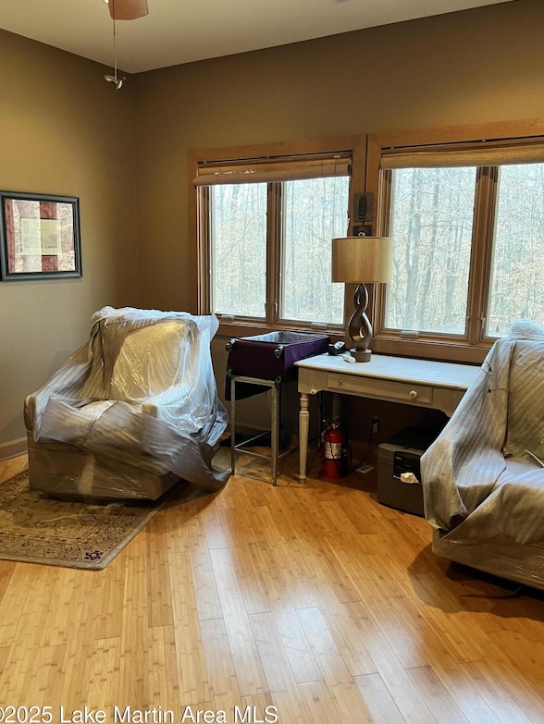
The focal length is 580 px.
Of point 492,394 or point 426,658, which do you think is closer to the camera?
point 426,658

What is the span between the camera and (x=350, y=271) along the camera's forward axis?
3414mm

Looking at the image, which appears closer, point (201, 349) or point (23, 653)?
point (23, 653)

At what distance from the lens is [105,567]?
264 cm

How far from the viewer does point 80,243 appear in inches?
169

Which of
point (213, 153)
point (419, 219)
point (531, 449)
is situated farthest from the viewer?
point (213, 153)

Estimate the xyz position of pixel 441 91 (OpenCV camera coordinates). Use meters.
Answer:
(0.98, -1.57, 3.35)

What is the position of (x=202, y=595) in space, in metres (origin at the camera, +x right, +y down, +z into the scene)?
(-0.29, 0.97, 2.45)

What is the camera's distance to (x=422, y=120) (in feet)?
11.3

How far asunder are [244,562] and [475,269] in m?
2.10

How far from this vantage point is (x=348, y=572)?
2625 mm

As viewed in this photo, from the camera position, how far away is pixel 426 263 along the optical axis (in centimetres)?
360

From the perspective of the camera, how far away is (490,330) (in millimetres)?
3445

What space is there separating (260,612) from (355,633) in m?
0.38

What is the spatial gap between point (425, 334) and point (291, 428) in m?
1.19

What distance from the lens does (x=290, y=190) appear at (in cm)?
404

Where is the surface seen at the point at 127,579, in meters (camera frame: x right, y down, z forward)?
(-0.63, 0.94, 2.55)

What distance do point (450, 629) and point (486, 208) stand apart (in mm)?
2268

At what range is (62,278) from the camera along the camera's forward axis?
13.8 feet

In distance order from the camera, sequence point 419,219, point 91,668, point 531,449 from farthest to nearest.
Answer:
point 419,219 > point 531,449 > point 91,668

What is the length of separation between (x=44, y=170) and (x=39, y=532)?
2.43 m

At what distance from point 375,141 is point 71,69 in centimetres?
220
